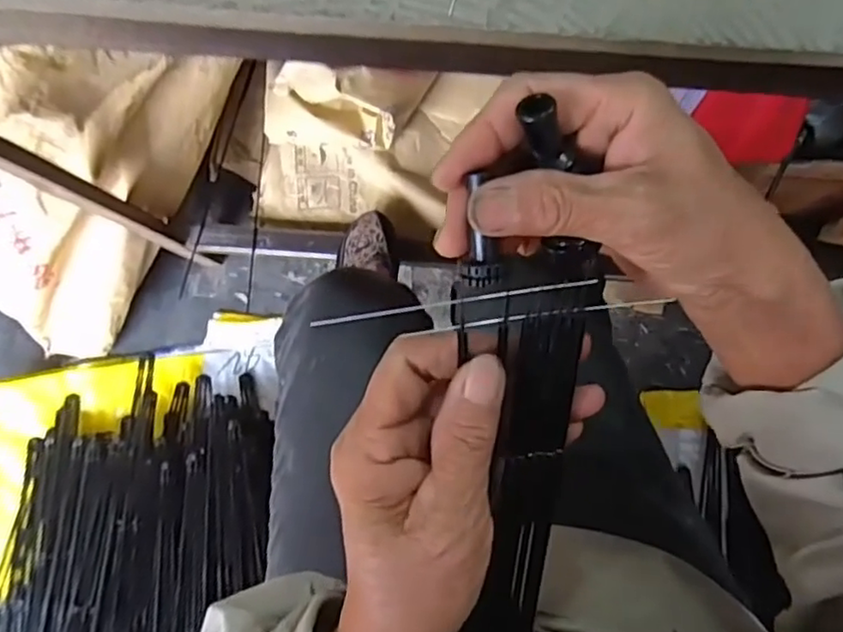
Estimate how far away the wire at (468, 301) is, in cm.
20.5
